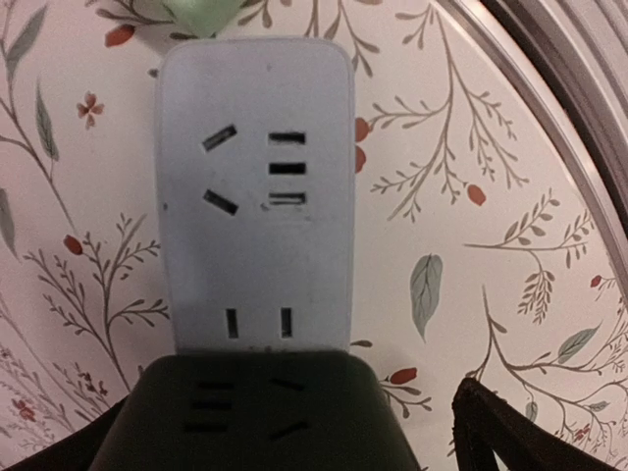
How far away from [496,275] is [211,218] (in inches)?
3.92

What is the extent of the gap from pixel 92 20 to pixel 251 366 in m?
0.117

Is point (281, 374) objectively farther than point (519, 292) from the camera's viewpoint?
No

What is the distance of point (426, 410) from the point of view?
0.118 m

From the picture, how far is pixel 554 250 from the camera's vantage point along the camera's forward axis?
0.364 ft

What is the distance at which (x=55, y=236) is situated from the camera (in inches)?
3.62

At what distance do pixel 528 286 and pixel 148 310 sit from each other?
14.0 centimetres

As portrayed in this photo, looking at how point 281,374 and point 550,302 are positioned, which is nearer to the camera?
point 281,374

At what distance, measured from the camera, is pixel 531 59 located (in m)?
0.113

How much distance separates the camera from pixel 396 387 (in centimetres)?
11.4

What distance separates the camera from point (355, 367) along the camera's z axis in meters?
0.069

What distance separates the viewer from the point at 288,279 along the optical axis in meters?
0.073

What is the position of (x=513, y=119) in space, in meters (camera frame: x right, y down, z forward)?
(0.072, -0.039, 0.100)

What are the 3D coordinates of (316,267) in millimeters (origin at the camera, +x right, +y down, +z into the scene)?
(1, 8, 73)

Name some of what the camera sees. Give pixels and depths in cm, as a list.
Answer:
- strip (286, 443): 4.6 cm

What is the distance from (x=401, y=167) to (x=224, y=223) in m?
0.058

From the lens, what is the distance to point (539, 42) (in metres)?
0.109
